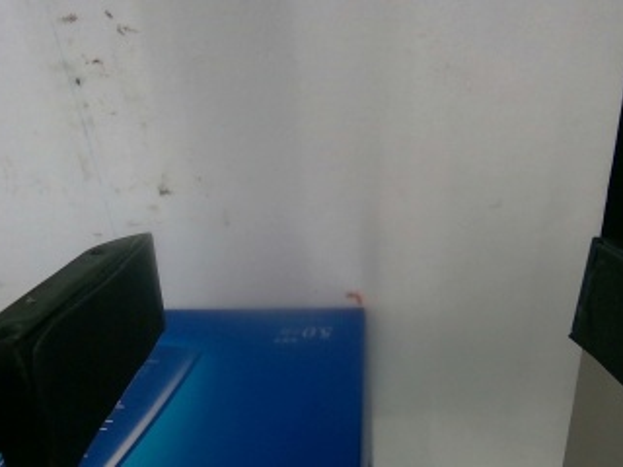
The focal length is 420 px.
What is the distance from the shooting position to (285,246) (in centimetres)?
26.5

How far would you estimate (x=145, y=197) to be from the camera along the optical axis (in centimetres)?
26.4

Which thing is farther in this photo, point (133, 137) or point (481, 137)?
point (133, 137)

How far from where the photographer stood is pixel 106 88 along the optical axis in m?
0.242

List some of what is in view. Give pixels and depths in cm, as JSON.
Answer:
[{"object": "box", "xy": [252, 388], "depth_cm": 21.5}]

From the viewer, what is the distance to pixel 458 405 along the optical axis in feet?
0.965

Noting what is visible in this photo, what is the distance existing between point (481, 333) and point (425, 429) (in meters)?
0.090

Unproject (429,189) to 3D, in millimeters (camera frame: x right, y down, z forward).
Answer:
(68, -25, 240)

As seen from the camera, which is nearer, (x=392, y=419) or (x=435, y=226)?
(x=435, y=226)

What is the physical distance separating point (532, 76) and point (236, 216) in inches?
7.13

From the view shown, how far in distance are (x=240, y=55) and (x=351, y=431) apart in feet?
0.640

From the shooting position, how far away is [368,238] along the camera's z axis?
0.256m

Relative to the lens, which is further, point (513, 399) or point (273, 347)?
point (513, 399)

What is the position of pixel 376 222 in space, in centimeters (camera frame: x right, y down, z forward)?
(3.9, -0.6, 25.2)

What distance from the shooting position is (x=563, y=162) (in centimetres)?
22.6

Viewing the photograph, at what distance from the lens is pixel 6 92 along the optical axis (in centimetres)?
25.0

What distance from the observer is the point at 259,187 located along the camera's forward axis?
253 mm

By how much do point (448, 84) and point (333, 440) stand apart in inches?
7.19
